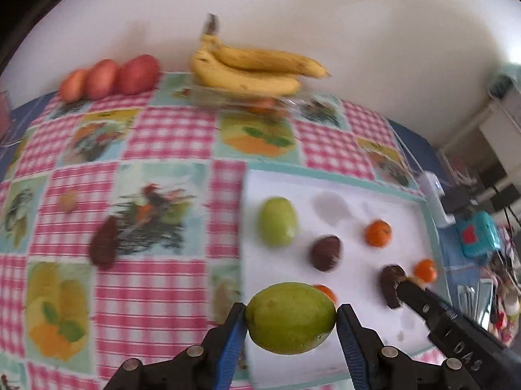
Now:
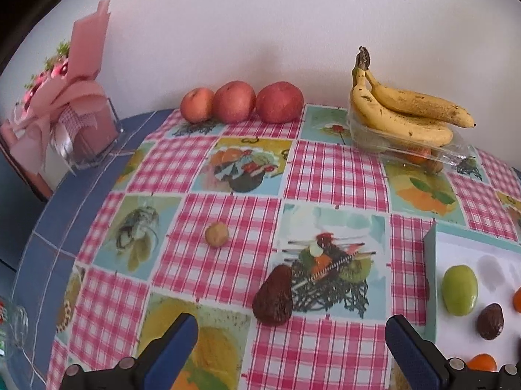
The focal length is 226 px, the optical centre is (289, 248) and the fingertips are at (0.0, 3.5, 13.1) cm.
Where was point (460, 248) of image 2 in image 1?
[289, 184]
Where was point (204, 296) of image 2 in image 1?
[61, 255]
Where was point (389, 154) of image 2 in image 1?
[230, 108]
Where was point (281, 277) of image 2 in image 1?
[108, 226]
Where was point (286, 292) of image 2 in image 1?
[110, 238]
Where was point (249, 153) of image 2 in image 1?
[103, 125]
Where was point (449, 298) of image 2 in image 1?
[265, 231]
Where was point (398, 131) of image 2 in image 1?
[230, 86]
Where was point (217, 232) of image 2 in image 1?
[67, 198]
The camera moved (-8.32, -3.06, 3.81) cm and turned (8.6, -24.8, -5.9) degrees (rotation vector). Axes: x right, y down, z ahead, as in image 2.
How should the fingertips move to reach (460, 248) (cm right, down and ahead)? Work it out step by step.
Same point in image 1: (289, 184)
Lens distortion: too large to triangulate
Depth ~ 21.5 cm
Right of the camera ~ 20.6 cm
Down from the camera ~ -0.1 cm
From the fingertips = (right, down, depth) - fingertips = (20.6, -0.1, 21.5) - (0.0, 3.5, 13.1) = (20.6, -3.6, 8.4) cm
Between the fingers? no
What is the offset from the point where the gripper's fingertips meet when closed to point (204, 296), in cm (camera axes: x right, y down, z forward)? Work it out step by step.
Same point in image 1: (61, 255)
Lens distortion: too large to triangulate
Depth ~ 20.5 cm
Right of the camera ~ -8.3 cm
Down from the camera ~ 4.7 cm
From the fingertips = (right, down, depth) - fingertips = (-8.3, 4.7, 20.5) - (0.0, 3.5, 13.1) = (-8.3, 1.2, 7.4) cm
Between the fingers? no
